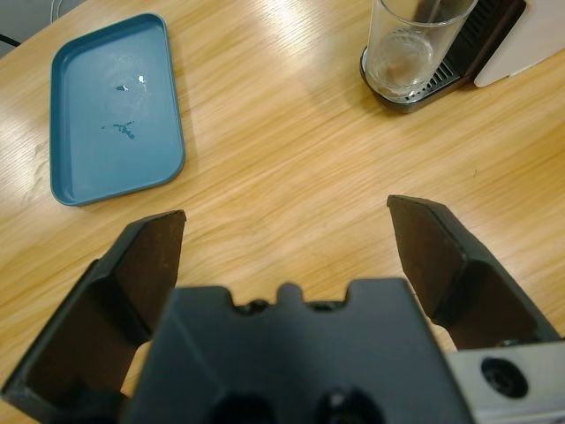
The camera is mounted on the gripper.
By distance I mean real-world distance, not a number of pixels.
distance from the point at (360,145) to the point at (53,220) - 14.6 inches
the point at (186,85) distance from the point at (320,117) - 6.7 inches
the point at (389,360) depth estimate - 1.7 inches
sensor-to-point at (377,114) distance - 11.1 inches
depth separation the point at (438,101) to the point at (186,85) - 1.7 inches
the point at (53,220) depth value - 12.3 inches
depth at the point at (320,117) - 11.4 inches
